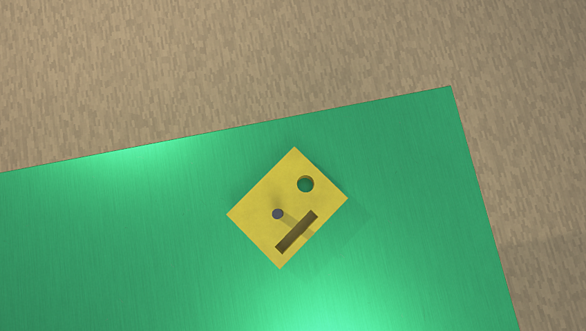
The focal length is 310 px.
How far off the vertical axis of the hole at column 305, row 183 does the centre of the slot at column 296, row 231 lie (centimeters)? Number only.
7.3

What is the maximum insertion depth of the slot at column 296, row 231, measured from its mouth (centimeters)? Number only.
3.0

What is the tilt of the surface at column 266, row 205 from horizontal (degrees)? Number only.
0

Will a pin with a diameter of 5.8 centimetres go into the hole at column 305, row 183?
Nope

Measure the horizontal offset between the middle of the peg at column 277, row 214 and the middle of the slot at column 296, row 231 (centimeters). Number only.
3.8

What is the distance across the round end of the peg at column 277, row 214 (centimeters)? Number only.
1.4

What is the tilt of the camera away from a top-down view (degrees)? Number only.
8

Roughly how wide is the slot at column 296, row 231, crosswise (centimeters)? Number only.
1.6

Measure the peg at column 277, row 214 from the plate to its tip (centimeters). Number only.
4.8

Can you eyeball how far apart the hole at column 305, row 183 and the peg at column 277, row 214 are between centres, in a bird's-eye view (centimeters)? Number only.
6.0

